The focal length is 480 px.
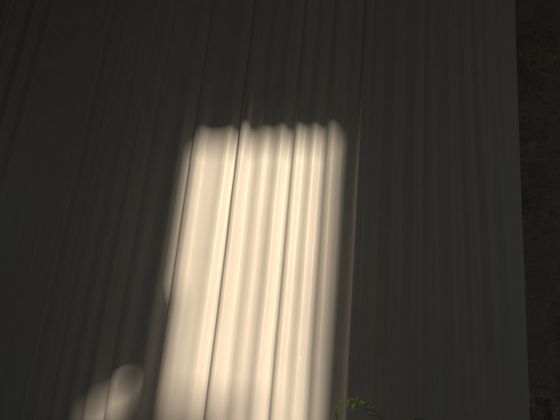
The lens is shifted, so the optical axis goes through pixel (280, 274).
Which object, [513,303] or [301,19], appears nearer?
[513,303]

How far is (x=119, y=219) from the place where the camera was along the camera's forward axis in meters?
5.70

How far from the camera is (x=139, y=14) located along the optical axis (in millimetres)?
6510

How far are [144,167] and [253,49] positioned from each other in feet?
6.42

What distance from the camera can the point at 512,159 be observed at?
488 cm

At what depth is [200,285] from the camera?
5.25 metres

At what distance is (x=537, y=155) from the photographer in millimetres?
4981

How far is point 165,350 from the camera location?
507 centimetres

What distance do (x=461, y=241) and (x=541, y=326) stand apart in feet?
3.54

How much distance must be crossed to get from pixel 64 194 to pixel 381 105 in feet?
13.0

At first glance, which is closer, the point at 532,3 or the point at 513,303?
the point at 513,303

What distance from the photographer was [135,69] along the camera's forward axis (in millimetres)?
6208

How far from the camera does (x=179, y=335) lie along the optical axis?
5146 millimetres

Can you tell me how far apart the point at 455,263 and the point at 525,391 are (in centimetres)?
131

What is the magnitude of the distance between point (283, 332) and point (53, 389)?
2.65 metres

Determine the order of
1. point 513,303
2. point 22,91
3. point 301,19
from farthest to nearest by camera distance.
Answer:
point 22,91 > point 301,19 > point 513,303

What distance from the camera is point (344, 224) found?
5094 mm

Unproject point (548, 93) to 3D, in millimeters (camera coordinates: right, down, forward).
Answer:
(2861, -1933, 5126)

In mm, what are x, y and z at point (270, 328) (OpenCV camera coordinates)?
(-94, 562, 5003)

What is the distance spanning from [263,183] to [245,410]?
2.46 m

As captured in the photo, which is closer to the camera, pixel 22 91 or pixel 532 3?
pixel 532 3

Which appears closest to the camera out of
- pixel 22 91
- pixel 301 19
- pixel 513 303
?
pixel 513 303

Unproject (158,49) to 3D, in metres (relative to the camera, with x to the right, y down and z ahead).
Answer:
(-1.58, -2.92, 6.23)
